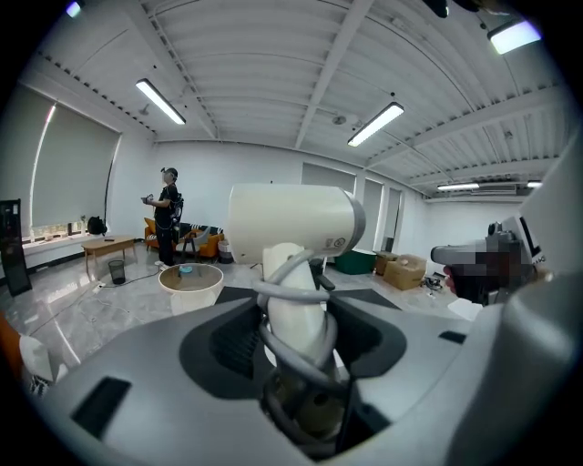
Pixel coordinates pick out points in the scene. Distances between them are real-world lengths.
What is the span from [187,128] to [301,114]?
7.709ft

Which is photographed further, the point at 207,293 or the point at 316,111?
the point at 316,111

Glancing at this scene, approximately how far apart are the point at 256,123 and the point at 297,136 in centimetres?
81.0

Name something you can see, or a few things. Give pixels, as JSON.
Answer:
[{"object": "hair dryer", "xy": [291, 227]}, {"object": "grey cord", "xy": [293, 292]}]

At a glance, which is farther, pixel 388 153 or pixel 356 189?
pixel 356 189

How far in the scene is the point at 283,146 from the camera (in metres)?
2.519

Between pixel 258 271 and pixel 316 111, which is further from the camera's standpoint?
pixel 258 271

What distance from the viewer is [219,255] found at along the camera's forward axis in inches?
91.92

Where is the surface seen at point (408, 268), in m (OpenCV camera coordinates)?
(2.248, 0.672, 2.142)

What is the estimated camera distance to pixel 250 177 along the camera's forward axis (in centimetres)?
264.2

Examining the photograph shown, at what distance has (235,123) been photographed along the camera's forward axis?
2014mm

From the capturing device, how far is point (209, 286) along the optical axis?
1243mm

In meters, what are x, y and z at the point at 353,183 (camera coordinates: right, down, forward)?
(1.537, -1.239, 3.129)

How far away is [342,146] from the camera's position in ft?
8.124

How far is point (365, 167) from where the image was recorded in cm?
283.9

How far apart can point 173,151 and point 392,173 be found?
5.255 metres

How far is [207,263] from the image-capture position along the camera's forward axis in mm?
2161

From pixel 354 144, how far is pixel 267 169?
1728 millimetres
